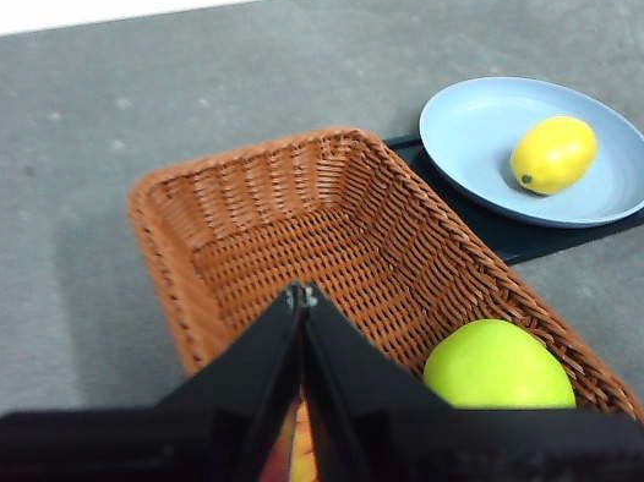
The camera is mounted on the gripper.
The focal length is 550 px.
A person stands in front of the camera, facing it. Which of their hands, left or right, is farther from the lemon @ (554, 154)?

right

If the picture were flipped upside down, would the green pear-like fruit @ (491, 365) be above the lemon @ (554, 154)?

yes

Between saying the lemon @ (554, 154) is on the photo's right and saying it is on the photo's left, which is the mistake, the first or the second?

the second

